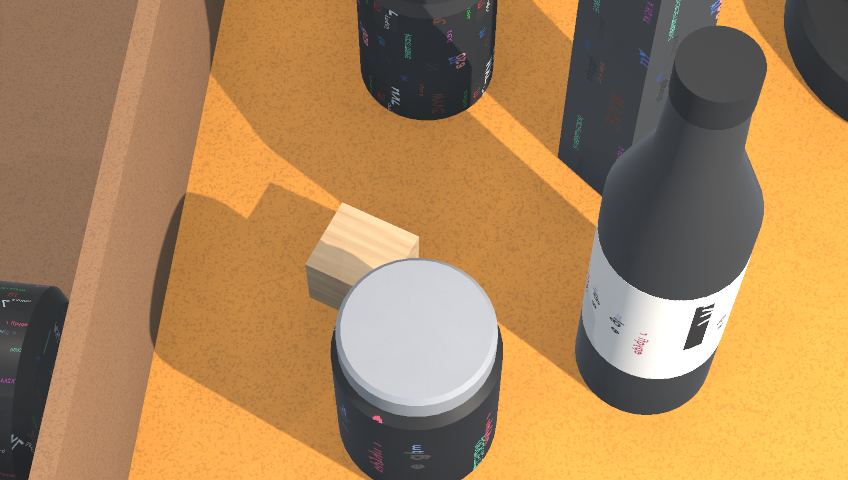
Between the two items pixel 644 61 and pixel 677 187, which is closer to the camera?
pixel 677 187

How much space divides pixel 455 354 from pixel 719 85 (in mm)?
162

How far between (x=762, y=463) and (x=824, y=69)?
7.50 inches

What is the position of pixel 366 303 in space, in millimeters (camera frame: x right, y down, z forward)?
(-22, 25, 679)

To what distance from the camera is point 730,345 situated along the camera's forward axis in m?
0.777

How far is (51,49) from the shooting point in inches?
33.32

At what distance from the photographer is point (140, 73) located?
0.701 metres

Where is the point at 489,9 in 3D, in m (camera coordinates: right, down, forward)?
(0.029, -0.102, 0.772)

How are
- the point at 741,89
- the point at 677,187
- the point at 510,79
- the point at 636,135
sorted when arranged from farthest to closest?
the point at 510,79
the point at 636,135
the point at 677,187
the point at 741,89

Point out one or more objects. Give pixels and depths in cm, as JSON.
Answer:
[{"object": "jar", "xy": [417, 371], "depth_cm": 66.6}]

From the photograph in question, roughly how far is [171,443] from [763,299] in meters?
0.270

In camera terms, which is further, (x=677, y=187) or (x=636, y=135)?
(x=636, y=135)

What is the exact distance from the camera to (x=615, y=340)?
0.709 m

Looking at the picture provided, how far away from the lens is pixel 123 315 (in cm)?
70.7

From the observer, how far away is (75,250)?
0.796 metres

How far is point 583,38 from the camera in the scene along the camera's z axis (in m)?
0.727

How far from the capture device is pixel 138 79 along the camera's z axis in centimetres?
70.0

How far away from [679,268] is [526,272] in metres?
0.163
